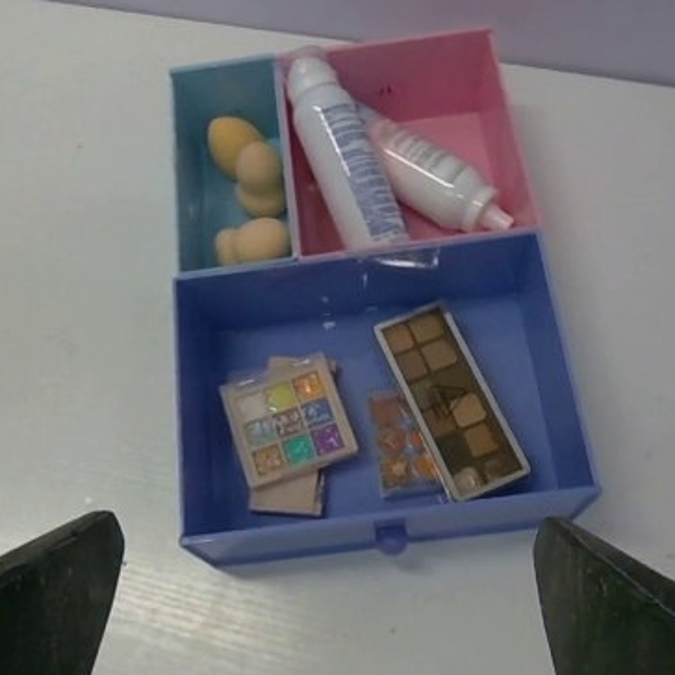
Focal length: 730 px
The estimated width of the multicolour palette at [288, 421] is 0.07 m.
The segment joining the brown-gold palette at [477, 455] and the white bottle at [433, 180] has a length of 0.19 m.
